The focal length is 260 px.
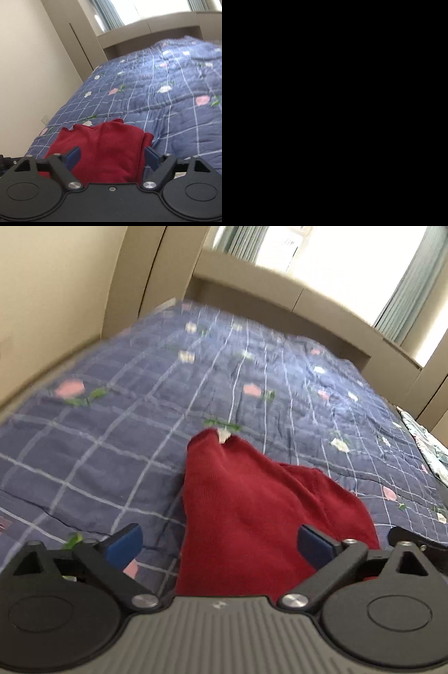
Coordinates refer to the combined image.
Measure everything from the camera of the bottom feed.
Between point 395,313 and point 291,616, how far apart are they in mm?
2501

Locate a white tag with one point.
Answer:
[225,435]

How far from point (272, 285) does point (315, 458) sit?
1.43 metres

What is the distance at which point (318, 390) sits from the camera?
0.72m

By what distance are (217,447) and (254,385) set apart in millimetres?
321

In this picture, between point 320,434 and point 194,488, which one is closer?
point 194,488

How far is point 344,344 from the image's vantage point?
5.367 feet

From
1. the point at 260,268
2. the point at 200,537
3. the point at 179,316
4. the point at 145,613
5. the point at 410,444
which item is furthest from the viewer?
the point at 260,268

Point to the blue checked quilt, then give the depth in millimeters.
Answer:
(114, 433), 290 millimeters

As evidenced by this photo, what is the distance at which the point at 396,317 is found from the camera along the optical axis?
164.1 cm

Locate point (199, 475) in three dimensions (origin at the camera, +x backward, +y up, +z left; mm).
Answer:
(-231, -23, 22)

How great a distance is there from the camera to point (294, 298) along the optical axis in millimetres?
1394

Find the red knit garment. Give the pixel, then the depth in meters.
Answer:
(252, 512), 0.216 meters

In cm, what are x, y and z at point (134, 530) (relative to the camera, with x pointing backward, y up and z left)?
(-12.4, -4.2, 4.7)

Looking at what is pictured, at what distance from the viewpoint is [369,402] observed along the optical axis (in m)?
0.84

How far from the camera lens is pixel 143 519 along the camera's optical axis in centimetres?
22.8

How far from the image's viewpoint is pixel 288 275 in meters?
1.76

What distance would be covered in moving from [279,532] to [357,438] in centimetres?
44.6

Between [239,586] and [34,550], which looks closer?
[34,550]

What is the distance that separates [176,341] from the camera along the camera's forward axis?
0.59 m
